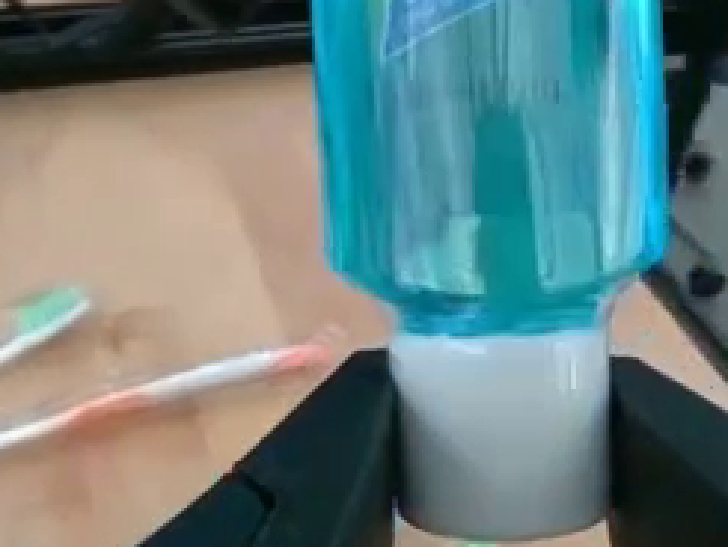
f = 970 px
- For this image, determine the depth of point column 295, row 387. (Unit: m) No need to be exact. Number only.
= 0.41
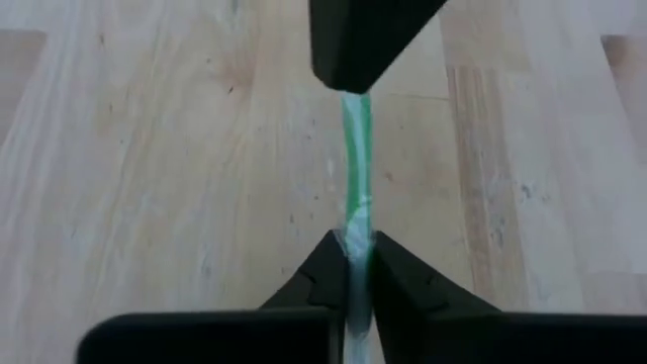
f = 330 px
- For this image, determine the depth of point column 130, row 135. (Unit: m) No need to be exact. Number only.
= 0.13
